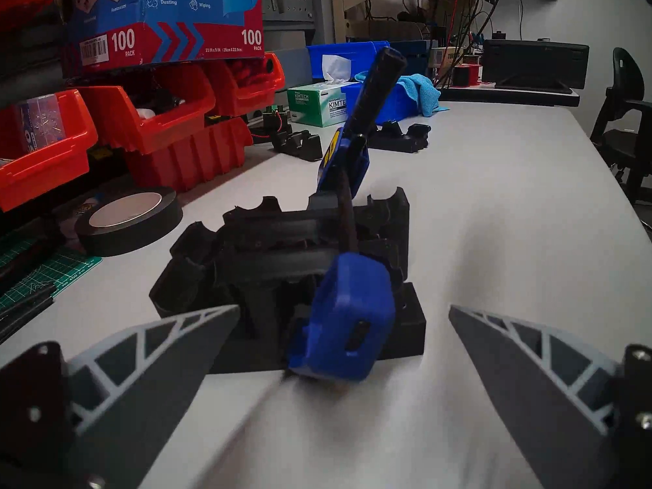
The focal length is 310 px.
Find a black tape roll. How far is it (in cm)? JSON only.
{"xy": [128, 222], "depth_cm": 28.8}
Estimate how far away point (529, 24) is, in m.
1.89
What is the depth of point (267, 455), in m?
0.13
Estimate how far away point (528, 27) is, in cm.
190.0
